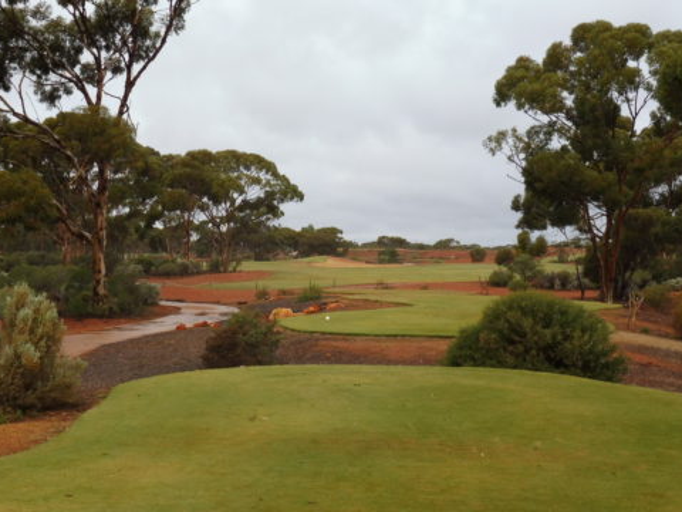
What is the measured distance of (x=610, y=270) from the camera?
3693 cm

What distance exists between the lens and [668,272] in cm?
4524

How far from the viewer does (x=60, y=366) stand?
10.7m

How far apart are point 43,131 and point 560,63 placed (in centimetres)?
2582

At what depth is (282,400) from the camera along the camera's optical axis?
8.98 m

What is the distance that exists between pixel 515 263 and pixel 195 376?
41547 mm

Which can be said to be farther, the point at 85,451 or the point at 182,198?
the point at 182,198

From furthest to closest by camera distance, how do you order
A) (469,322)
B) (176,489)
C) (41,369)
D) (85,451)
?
(469,322), (41,369), (85,451), (176,489)

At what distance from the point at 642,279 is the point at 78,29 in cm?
3404

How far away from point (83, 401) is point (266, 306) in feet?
78.2

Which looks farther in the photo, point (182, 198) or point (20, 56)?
point (182, 198)

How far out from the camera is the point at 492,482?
5572mm

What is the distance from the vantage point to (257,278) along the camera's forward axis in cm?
6509

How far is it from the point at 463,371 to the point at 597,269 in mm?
34750

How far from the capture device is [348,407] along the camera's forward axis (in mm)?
8468

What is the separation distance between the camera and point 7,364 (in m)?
10.2

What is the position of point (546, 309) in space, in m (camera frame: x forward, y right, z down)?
(12.82, 3.79, 0.98)

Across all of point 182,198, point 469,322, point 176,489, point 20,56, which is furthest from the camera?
point 182,198

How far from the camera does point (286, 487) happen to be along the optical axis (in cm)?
545

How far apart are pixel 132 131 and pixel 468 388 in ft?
83.1

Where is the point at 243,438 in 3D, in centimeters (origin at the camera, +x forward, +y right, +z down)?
(708, -98, 185)

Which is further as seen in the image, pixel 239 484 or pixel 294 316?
pixel 294 316

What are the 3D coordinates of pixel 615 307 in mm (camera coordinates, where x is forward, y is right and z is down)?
(32021, 12702, 2397)
